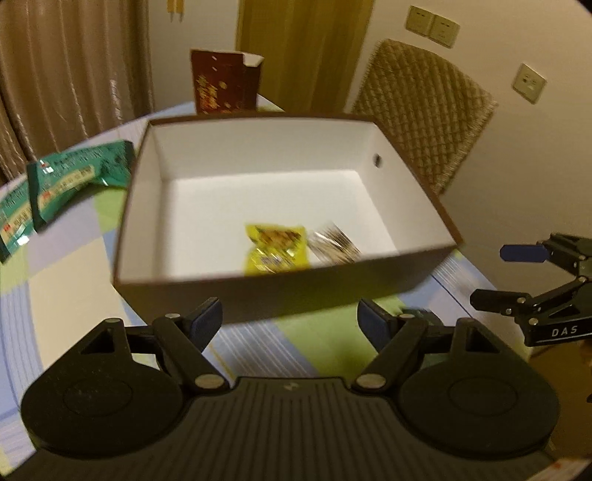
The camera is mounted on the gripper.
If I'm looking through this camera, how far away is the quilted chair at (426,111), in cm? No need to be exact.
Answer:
about 69 cm
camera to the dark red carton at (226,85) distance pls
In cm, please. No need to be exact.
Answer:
about 41 cm
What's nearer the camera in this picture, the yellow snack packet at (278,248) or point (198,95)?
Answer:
the yellow snack packet at (278,248)
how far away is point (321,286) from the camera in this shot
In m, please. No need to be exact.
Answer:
about 0.25 m
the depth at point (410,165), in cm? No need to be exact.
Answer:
about 34 cm
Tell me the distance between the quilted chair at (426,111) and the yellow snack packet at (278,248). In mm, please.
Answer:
about 670 mm
